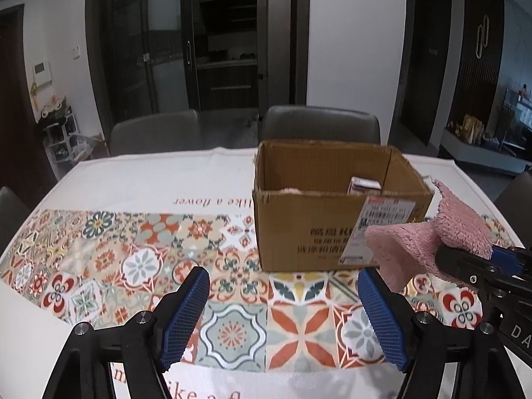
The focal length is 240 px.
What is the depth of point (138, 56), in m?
1.181
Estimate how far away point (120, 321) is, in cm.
26.7
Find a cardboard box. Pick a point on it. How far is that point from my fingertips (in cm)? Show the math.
Where the fingertips would meet: at (283, 270), depth: about 13.1 cm
Cardboard box: at (296, 224), depth: about 28.6 cm
Forward = object depth - fingertip depth = 28.6 - 13.1 = 15.5 cm
Right of the fingertips: about 1.5 cm
Down from the fingertips: about -1.4 cm
Distance = sqrt(forward^2 + right^2 + down^2) = sqrt(15.5^2 + 1.5^2 + (-1.4)^2) = 15.6 cm
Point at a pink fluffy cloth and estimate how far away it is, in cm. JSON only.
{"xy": [405, 249], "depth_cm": 16.4}
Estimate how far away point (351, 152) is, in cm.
38.0
